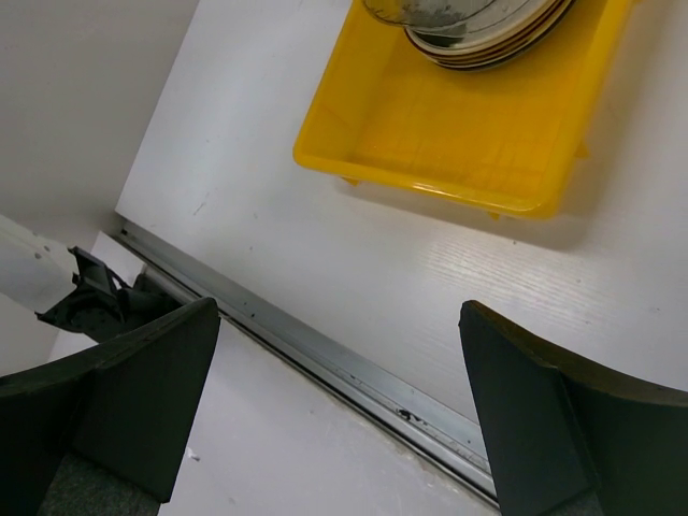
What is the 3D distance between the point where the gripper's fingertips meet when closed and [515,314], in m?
0.203

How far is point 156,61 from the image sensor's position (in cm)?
73.8

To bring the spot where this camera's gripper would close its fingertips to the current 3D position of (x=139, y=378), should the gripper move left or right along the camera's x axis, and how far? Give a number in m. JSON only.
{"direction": "left", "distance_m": 0.043}

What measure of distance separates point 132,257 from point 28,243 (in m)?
0.258

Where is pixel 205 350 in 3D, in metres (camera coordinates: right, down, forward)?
(-0.048, 0.031, 0.138)

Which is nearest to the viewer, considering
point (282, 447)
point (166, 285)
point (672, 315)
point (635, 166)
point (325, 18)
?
point (672, 315)

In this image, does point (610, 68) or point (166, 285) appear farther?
point (166, 285)

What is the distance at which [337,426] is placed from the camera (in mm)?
368

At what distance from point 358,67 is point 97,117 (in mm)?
517

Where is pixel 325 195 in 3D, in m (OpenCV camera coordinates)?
(-0.030, -0.064, 0.451)

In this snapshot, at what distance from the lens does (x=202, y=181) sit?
60.3 cm

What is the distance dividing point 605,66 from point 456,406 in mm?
251

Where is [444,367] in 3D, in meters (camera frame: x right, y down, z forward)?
(0.071, 0.088, 0.330)

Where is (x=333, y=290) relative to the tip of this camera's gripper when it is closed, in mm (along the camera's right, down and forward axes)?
(-14, 16, 265)

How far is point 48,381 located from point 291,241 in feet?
1.287

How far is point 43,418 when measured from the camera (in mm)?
67

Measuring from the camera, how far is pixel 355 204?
0.423m

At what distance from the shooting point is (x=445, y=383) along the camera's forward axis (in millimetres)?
326

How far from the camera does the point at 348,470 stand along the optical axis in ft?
1.152

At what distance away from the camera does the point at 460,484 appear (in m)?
0.299

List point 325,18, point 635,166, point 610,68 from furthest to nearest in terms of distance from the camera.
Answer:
point 325,18, point 610,68, point 635,166

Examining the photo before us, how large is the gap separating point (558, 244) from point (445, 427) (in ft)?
0.523

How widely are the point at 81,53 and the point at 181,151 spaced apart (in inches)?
8.72

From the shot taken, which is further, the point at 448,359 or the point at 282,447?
the point at 282,447

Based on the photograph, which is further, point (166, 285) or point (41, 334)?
point (41, 334)

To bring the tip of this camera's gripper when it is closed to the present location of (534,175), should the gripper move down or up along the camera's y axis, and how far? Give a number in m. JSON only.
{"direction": "up", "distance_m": 0.080}

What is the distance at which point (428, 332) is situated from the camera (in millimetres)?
345
